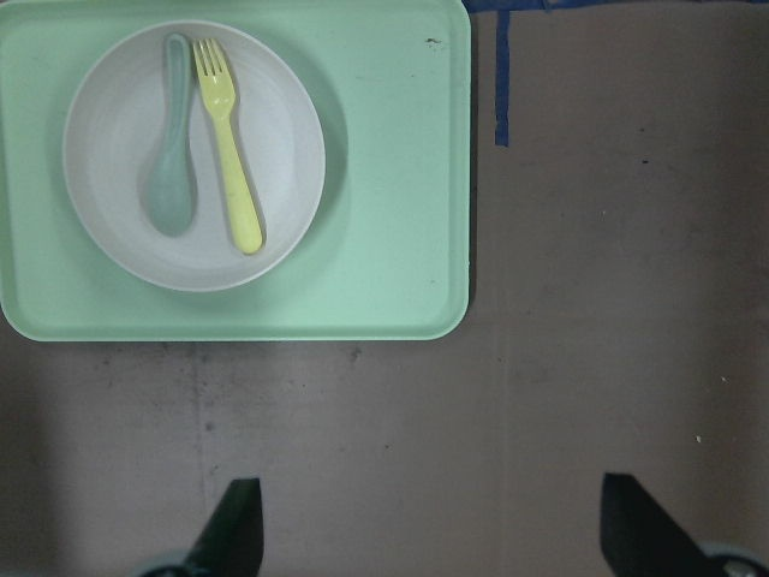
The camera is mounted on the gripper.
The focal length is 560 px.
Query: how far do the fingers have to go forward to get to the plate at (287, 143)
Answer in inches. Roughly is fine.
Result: approx. 11 in
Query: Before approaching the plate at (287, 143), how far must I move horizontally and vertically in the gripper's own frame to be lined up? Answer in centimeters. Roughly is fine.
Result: 9 cm left and 14 cm up
